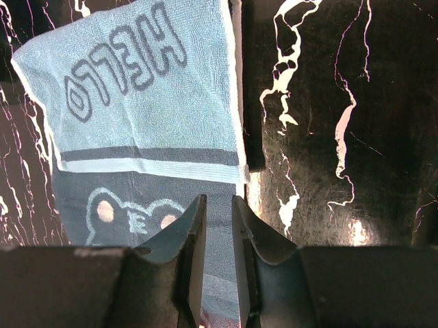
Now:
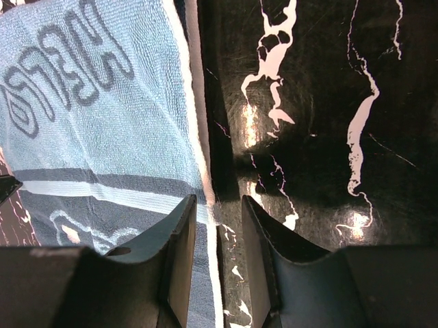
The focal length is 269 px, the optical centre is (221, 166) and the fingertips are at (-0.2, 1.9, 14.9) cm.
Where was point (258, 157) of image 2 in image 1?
[270, 150]
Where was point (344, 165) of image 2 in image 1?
[333, 155]
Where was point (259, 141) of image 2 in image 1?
[271, 138]
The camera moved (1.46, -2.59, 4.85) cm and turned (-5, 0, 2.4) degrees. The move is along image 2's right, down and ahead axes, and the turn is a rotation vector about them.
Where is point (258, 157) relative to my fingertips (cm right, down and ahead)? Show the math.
Match in image 1: (270, 150)
Lens distortion: small
Corrected for the turn = (270, 150) rotated by (5, 0, -2.4) degrees = (269, 124)
Disparity in y = 124 - 157 = -33 px
Pixels from centre = 124 - 166 = -42 px
Depth = (focal length × move down - pixels from centre × move ahead) / disparity = (269 × (-2.59) - (-42) × 4.85) / (-33) = (-696.71 - (-203.7)) / (-33) = -493.01 / (-33) = 14.9 cm
Right of the camera = (x - centre x) × depth / focal length = (258 - 221) × 14.9 / 269 = 2.0 cm
Down from the camera = (y - centre y) × depth / focal length = (157 - 166) × 14.9 / 269 = -0.5 cm
Offset = (right, down, depth) - fingertips = (2.0, -0.5, 14.9) - (-0.2, 1.9, 14.9) = (2.2, -2.4, 0.0) cm
Would the fingertips close on that exact spot? no
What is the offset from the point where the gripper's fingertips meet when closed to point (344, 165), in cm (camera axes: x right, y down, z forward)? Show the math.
Match in image 1: (333, 155)
Lens distortion: small
Corrected for the turn = (333, 155) rotated by (5, 0, -2.4) degrees = (333, 127)
Disparity in y = 127 - 165 = -38 px
Pixels from centre = 127 - 166 = -39 px
Depth = (focal length × move down - pixels from centre × move ahead) / disparity = (269 × (-2.59) - (-39) × 4.85) / (-38) = (-696.71 - (-189.15)) / (-38) = -507.56 / (-38) = 13.4 cm
Right of the camera = (x - centre x) × depth / focal length = (344 - 221) × 13.4 / 269 = 6.1 cm
Down from the camera = (y - centre y) × depth / focal length = (165 - 166) × 13.4 / 269 = 0.0 cm
Offset = (right, down, depth) - fingertips = (6.1, 0.0, 13.4) - (-0.2, 1.9, 14.9) = (6.3, -1.9, -1.5) cm
Would the fingertips close on that exact spot? no
